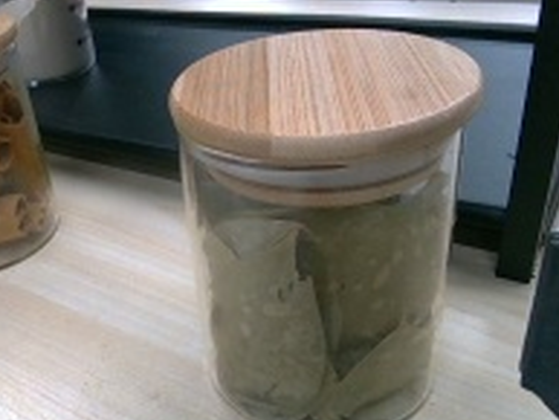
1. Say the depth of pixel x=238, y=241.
Roughly 0.135 metres
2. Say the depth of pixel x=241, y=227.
Roughly 0.133 metres
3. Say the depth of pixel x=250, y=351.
Roughly 0.151 metres
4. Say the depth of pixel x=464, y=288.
Roughly 0.207 metres
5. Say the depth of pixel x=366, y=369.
Roughly 0.152 metres
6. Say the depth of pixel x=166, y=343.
Roughly 0.182 metres
